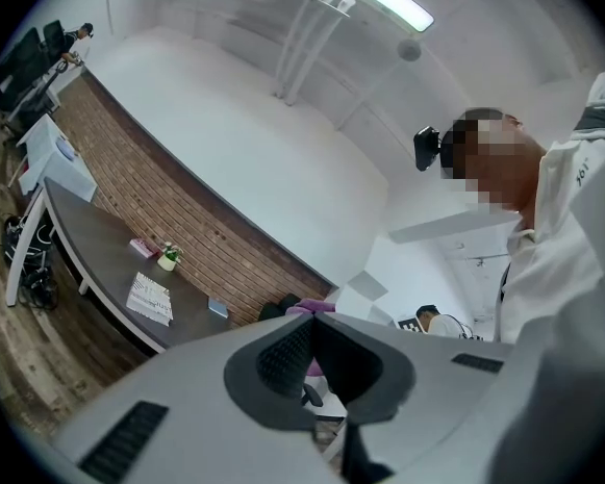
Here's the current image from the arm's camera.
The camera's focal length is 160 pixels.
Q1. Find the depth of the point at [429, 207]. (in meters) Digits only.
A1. 1.16

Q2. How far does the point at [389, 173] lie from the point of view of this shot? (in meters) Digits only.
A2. 1.87

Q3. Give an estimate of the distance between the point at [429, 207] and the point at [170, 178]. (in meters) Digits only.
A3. 2.29

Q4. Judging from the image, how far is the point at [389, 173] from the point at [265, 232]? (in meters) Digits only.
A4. 1.84

